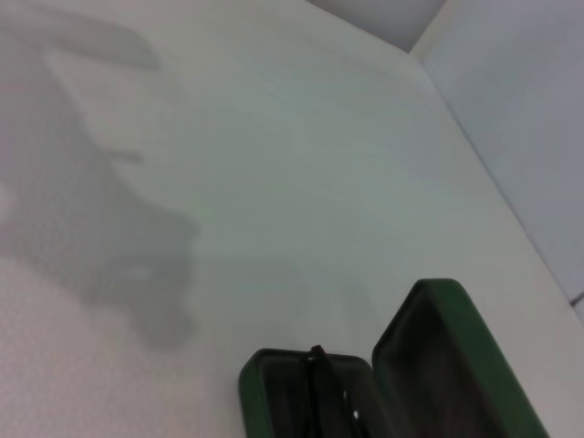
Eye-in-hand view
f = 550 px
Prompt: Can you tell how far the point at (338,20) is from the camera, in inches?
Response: The camera is 24.5 inches from the point at (338,20).

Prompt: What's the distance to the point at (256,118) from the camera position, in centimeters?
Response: 38.2 centimeters.

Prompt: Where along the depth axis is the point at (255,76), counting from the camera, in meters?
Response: Somewhere near 0.421 meters.

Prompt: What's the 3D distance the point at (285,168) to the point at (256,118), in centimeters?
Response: Close to 4.8 centimeters.

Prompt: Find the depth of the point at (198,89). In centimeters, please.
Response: 36.6 centimeters.

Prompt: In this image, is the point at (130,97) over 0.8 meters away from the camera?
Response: no

